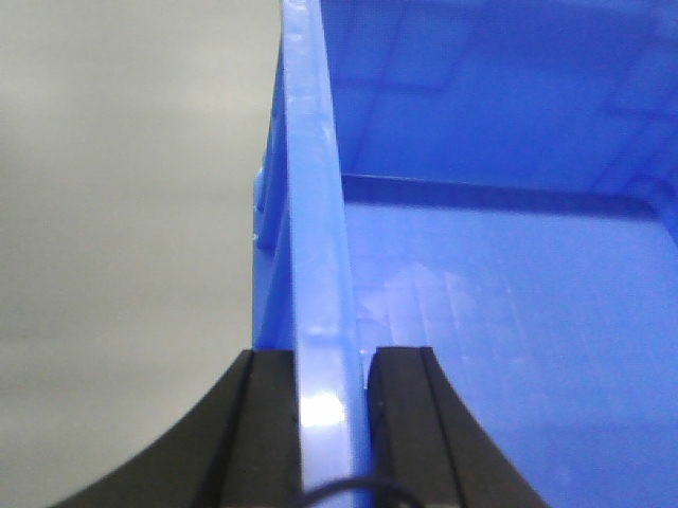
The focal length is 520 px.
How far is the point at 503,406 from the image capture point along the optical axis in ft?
1.000

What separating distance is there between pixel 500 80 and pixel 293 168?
0.221m

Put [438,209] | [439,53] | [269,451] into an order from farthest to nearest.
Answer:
[438,209]
[439,53]
[269,451]

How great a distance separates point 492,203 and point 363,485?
0.312m

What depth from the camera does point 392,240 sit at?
36.4 cm

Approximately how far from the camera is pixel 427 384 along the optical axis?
0.320 feet

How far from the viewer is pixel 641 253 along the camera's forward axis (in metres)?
0.393

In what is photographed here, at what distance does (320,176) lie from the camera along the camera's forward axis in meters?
0.126

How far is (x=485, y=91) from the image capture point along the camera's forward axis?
0.309 metres

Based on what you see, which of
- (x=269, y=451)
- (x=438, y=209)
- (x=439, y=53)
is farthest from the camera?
(x=438, y=209)

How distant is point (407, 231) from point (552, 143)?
114 millimetres

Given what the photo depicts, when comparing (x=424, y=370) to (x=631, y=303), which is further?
(x=631, y=303)

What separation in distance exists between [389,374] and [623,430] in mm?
269

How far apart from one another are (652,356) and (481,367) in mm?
119

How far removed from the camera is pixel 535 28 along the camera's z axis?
0.960 feet

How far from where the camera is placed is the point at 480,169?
0.360 m

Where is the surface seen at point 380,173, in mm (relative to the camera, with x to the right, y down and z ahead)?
(41, -44, 393)

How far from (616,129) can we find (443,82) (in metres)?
0.138

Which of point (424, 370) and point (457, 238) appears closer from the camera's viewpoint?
point (424, 370)

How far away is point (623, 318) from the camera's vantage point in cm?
35.3

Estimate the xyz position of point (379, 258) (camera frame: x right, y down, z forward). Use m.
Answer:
(0.036, 0.018, 0.348)

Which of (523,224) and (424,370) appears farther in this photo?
(523,224)

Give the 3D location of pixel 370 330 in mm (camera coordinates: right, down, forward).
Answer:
(28, 63, 331)
